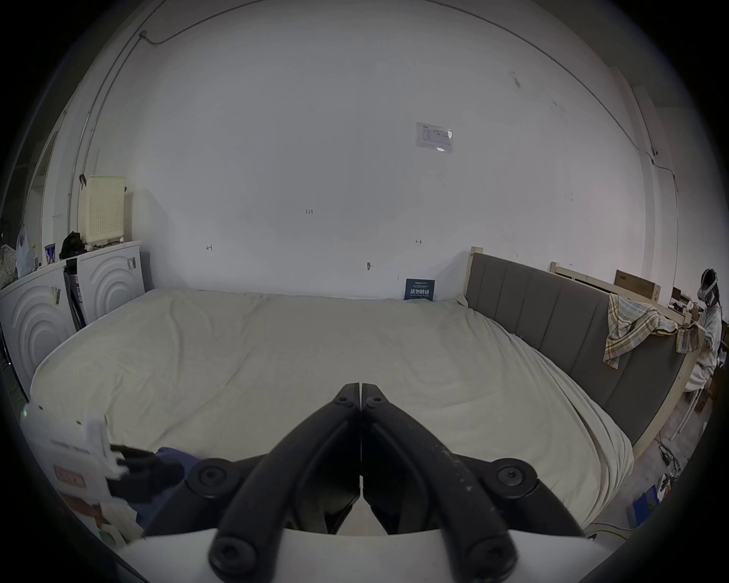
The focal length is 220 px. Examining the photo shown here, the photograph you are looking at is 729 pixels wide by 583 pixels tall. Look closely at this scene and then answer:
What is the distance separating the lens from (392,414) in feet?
0.25

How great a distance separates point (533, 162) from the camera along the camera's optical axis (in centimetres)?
103.8

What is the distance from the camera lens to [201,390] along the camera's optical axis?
38.6cm

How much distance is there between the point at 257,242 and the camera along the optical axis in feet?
3.59

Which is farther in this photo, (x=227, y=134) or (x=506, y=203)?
(x=506, y=203)

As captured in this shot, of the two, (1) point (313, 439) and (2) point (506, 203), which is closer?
(1) point (313, 439)

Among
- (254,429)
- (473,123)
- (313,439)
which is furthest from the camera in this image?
(473,123)

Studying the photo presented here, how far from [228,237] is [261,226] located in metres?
0.23

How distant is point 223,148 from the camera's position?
35.81 inches

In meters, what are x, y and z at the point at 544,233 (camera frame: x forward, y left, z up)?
(1.192, -1.328, 0.431)

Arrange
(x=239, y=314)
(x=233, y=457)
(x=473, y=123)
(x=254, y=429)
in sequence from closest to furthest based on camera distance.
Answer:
(x=233, y=457)
(x=254, y=429)
(x=239, y=314)
(x=473, y=123)

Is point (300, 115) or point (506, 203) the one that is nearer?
point (300, 115)

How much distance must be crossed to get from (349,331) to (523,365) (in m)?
0.61

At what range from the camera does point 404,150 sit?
1.01 meters

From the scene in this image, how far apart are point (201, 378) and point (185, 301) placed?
690 mm

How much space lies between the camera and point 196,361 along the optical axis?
0.47 meters

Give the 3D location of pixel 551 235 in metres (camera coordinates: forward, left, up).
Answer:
(1.197, -1.413, 0.431)

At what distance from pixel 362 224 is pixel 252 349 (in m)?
0.82

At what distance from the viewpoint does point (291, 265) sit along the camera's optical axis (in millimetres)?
1145

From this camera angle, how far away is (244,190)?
100.6 cm

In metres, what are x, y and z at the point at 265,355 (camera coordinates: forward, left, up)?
(0.571, 0.291, -0.185)

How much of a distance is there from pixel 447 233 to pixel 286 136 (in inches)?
42.13

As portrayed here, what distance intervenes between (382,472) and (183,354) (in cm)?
70.7
